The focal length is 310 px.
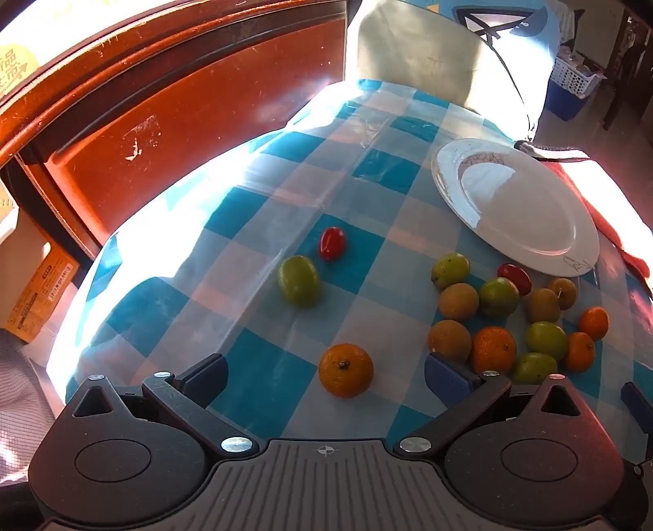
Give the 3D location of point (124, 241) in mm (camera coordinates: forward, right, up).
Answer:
(215, -172, 35)

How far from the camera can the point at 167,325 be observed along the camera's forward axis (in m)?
0.197

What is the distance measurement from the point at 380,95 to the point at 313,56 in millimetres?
115

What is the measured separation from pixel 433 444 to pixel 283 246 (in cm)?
18.9

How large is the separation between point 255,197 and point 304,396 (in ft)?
0.577

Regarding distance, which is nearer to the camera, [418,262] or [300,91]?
[418,262]

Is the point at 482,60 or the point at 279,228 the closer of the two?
the point at 279,228

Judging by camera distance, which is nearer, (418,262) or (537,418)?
(537,418)

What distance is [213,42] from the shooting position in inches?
7.45

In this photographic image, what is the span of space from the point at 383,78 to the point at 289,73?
0.621 ft

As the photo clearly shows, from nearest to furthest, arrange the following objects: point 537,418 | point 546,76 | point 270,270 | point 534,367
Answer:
point 537,418, point 534,367, point 270,270, point 546,76

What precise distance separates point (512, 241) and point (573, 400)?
0.590 feet

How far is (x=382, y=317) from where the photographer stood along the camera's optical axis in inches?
7.74

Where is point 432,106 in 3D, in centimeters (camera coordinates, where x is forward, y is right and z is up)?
(36.2, 15.0, 24.9)

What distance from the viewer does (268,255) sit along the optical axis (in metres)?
0.225

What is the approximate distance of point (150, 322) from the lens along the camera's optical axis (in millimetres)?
198

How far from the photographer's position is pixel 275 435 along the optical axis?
15.8 centimetres

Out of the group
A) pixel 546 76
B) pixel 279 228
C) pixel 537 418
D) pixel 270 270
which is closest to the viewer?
pixel 537 418

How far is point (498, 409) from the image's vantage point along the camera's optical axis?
0.077 m

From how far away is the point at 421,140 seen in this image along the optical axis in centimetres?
30.9

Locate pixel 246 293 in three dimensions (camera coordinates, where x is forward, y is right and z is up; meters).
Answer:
(0.207, -0.056, -0.008)

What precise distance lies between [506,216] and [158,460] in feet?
0.952

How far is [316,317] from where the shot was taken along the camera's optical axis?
0.198 meters
